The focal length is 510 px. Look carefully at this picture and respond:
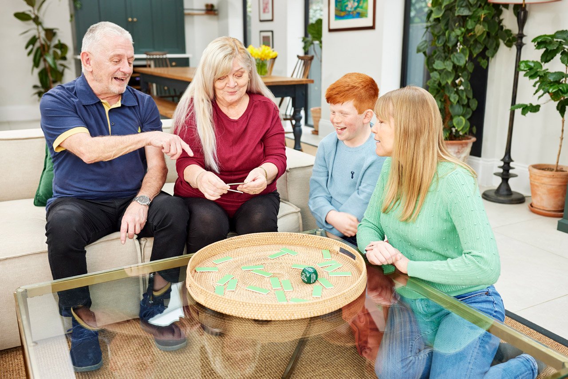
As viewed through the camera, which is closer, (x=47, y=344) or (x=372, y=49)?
(x=47, y=344)

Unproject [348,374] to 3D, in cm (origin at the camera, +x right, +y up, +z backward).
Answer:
(15, -45, -122)

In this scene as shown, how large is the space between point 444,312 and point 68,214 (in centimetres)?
122

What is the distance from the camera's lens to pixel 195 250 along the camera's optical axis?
1813 mm

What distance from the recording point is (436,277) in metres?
1.28

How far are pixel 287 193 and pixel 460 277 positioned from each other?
3.64 feet

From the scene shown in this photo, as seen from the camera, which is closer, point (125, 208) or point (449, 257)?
point (449, 257)

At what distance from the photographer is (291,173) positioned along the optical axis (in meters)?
2.22

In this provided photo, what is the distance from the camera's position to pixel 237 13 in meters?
8.01

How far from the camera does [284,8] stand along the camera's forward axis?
6574mm

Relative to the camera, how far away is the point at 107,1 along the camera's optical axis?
723 centimetres

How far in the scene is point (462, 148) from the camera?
12.3 feet

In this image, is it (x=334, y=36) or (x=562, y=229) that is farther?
(x=334, y=36)

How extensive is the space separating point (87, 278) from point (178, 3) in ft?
23.6

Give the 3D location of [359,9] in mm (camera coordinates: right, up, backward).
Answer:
(726, 1730, -4852)

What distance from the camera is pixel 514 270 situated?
243 centimetres

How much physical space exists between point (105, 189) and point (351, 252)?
3.24ft

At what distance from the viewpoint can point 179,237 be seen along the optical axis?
177 cm

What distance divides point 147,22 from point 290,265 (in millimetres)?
7075

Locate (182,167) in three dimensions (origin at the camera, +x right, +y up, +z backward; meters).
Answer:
(-0.38, 0.08, -1.90)

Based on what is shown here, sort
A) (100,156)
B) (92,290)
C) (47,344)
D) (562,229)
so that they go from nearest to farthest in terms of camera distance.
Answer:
(47,344) → (92,290) → (100,156) → (562,229)

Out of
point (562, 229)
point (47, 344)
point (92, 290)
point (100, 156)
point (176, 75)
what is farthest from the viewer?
point (176, 75)

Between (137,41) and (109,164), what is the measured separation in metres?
6.17
